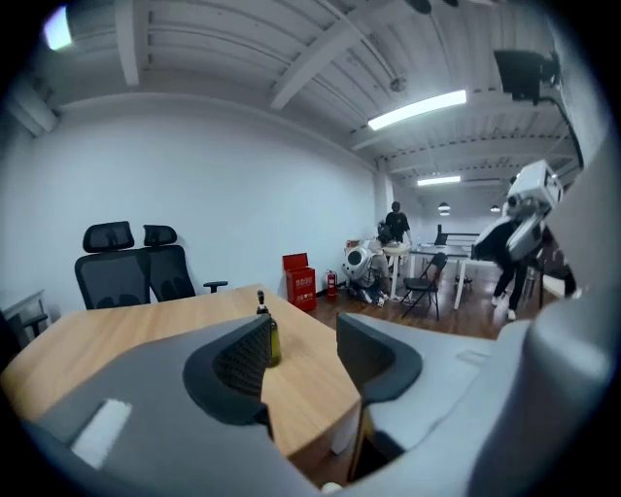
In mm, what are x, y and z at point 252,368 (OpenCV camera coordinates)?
(-33, 69, 67)

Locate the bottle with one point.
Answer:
(274,342)

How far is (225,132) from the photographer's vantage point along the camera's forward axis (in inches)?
44.91

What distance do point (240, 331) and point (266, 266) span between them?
162.0 centimetres

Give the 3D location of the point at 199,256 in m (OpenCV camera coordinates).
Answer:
(-1.013, 0.073, 1.160)

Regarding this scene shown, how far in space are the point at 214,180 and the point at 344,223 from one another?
193.6 cm

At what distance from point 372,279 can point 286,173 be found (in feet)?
6.221

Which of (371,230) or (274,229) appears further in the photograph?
(371,230)

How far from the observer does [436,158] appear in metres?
2.233

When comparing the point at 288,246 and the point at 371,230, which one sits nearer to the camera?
the point at 288,246

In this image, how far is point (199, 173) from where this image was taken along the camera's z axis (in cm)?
107.4

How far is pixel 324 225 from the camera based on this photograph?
6.907 feet

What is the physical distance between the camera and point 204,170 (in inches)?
43.19

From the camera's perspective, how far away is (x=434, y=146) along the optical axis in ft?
6.871

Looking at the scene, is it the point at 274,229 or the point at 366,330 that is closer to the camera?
the point at 366,330

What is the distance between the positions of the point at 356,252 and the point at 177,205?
2.052 meters

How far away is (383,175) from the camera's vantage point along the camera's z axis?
9.238 ft

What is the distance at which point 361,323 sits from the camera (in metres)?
0.074
